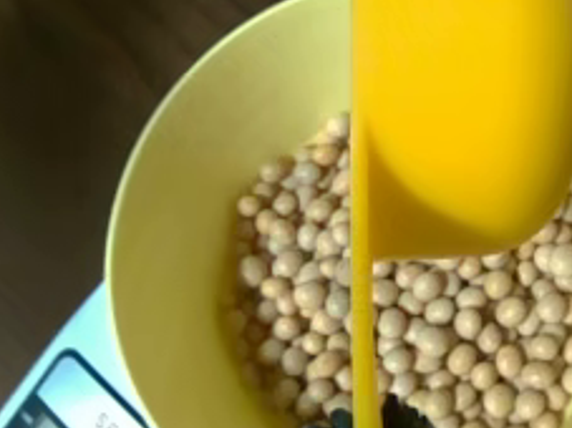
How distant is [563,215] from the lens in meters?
0.19

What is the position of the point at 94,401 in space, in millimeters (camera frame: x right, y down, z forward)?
(-53, 53, 237)

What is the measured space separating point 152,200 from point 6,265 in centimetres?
12.3

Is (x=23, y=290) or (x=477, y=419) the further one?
(x=23, y=290)

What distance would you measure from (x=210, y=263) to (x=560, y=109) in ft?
0.36

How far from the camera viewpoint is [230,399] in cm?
18.3

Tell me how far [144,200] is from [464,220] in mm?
94

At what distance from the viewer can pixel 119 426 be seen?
0.760 ft

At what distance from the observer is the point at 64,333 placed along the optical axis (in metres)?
0.25

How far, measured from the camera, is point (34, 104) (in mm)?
311

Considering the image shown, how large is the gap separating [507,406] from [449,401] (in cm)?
1.3

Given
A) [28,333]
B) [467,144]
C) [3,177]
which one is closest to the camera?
[467,144]

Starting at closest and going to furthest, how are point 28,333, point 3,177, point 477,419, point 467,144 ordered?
1. point 467,144
2. point 477,419
3. point 28,333
4. point 3,177

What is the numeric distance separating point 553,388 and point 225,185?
0.295ft

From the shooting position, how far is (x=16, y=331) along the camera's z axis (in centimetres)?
27.9

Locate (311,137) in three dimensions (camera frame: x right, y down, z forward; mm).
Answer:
(7, -20, 211)

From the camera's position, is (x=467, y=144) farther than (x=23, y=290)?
No

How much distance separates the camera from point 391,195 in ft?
0.35

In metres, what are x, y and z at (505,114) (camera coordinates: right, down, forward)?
(0.029, -0.013, 0.104)

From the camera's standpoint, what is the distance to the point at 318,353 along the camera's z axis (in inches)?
7.54

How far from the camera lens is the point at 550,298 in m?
0.18

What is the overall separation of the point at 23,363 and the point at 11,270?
34 mm
